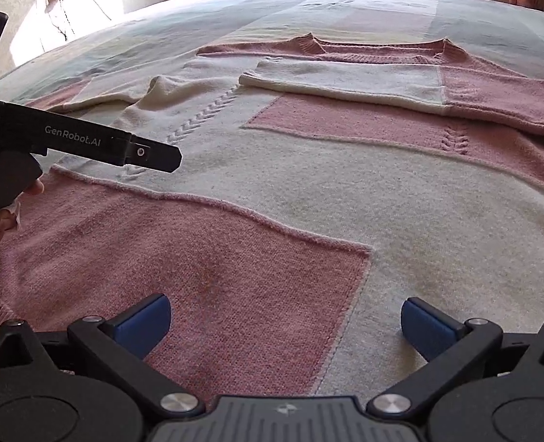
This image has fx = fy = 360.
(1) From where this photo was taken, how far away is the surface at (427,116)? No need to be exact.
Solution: about 28 cm
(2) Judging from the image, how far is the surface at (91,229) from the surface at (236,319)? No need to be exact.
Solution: about 14 cm
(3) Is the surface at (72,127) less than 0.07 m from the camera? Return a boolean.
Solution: false
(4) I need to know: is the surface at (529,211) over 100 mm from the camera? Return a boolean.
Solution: true
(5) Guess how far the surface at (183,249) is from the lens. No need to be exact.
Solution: about 20 cm
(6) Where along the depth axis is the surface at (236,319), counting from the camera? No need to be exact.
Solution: about 16 cm
